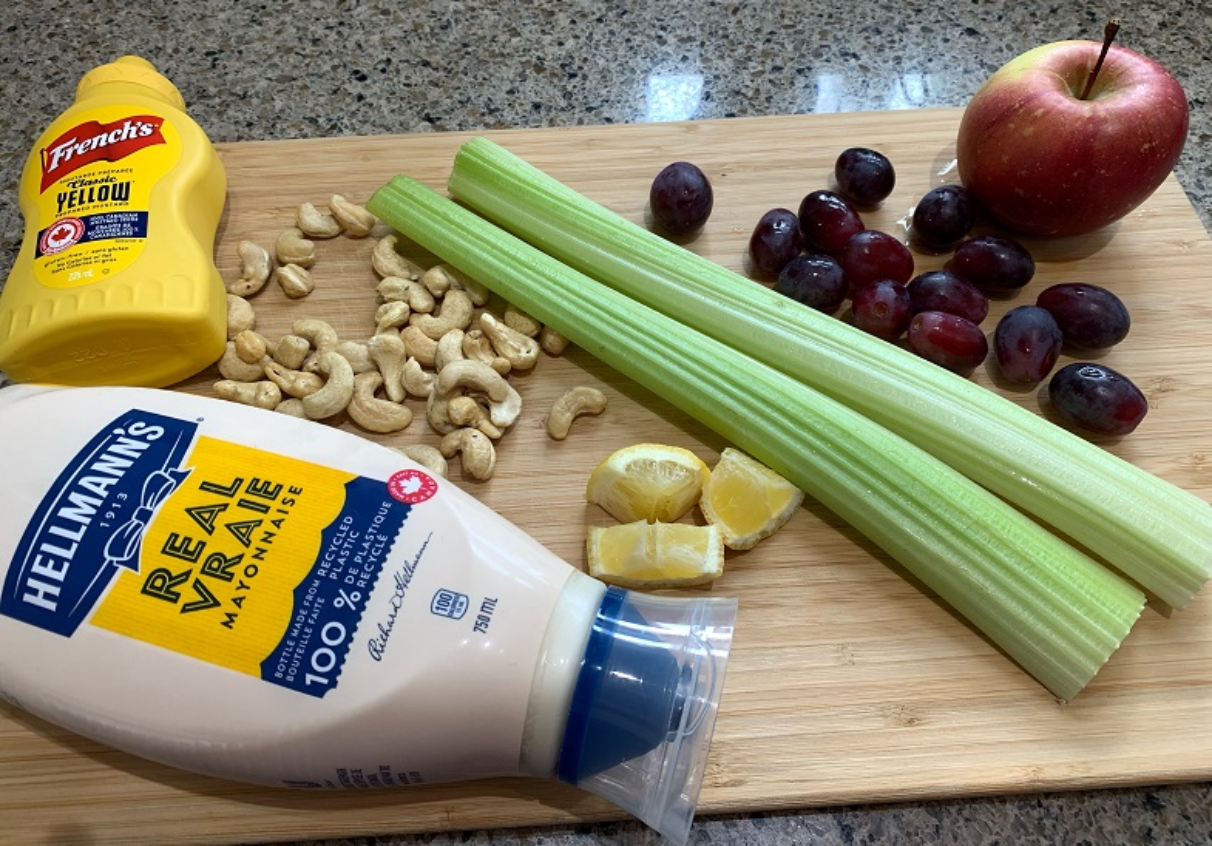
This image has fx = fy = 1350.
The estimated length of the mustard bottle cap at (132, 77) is 3 cm.
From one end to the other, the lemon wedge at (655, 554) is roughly 4 cm.
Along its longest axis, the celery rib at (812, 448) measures 25 cm.
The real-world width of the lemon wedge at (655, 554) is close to 2 cm.
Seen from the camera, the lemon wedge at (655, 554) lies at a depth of 37 cm.
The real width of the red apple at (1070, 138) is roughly 7 cm.
